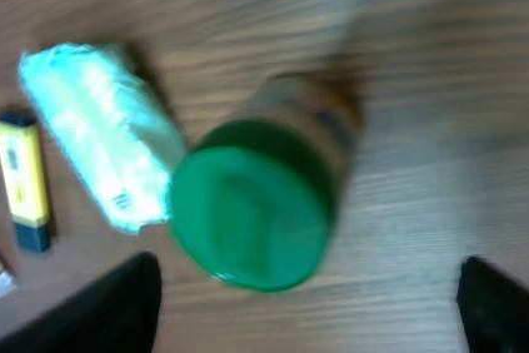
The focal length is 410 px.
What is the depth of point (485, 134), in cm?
19.9
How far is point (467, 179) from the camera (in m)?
0.21
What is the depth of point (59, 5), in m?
0.23
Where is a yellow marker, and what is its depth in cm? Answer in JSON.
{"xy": [14, 127], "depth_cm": 26.1}
